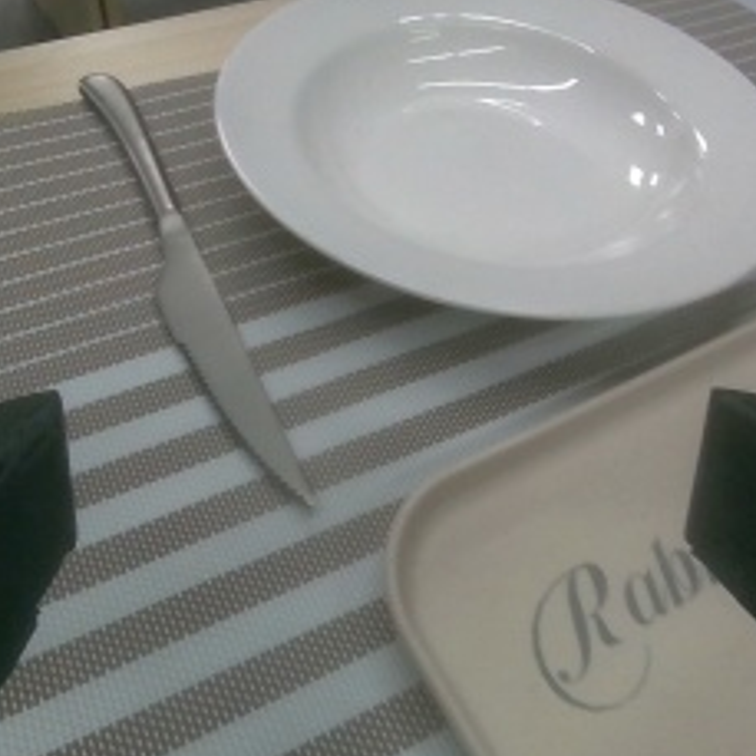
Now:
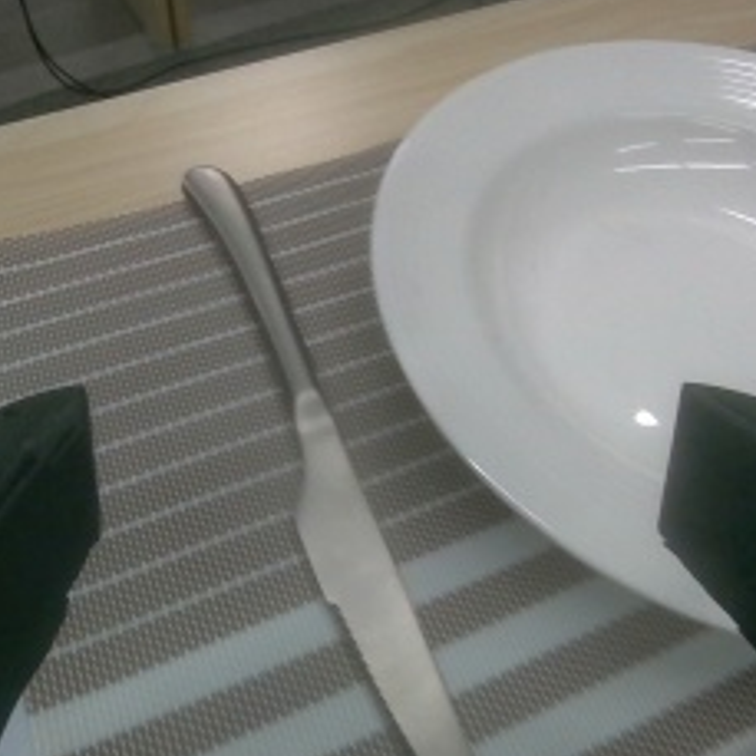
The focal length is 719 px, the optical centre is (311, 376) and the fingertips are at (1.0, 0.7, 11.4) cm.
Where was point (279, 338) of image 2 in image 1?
[151, 181]
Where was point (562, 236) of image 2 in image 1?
[373, 108]
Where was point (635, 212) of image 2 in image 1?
[423, 89]
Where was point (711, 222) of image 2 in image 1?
[477, 91]
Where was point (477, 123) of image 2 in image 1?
[301, 27]
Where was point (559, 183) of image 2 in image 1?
[367, 71]
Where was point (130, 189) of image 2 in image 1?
[38, 98]
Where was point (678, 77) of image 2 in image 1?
out of view
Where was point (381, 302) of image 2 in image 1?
[228, 151]
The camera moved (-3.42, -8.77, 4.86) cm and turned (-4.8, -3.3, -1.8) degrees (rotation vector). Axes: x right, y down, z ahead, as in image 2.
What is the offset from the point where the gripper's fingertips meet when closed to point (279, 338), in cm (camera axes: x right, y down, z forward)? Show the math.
In image 1: (151, 181)
Lens distortion: small
Corrected for the turn = (151, 181) rotated by (4.8, 3.3, 1.8) degrees = (197, 113)
Shift in y = 113 - 338 = -225 px
Pixels from centre = 113 - 376 = -263 px
Depth = (focal length * move down - pixels from centre * move ahead) / shift = (719 * (-8.77) - (-263) * 4.86) / (-225) = (-6305.63 - (-1278.18)) / (-225) = -5027.45 / (-225) = 22.3 cm
Right of the camera = (x - centre x) * depth / focal length = (279 - 311) * 22.3 / 719 = -1.0 cm
Down from the camera = (y - centre y) * depth / focal length = (338 - 376) * 22.3 / 719 = -1.2 cm
From the fingertips = (right, down, depth) - fingertips = (-1.0, -1.2, 22.3) - (1.0, 0.7, 11.4) = (-2.0, -1.9, 10.9) cm
Between the fingers? no
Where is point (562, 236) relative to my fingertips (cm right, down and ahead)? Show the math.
In image 1: (373, 108)
Lens distortion: small
Corrected for the turn = (373, 108) rotated by (4.8, 3.3, 1.8) degrees = (428, 38)
Shift in y = 38 - 236 = -198 px
Pixels from centre = 38 - 376 = -338 px
Depth = (focal length * move down - pixels from centre * move ahead) / shift = (719 * (-8.77) - (-338) * 4.86) / (-198) = (-6305.63 - (-1642.68)) / (-198) = -4662.95 / (-198) = 23.6 cm
Right of the camera = (x - centre x) * depth / focal length = (562 - 311) * 23.6 / 719 = 8.2 cm
Down from the camera = (y - centre y) * depth / focal length = (236 - 376) * 23.6 / 719 = -4.6 cm
From the fingertips = (right, down, depth) - fingertips = (8.2, -4.6, 23.6) - (1.0, 0.7, 11.4) = (7.2, -5.3, 12.2) cm
Between the fingers? no
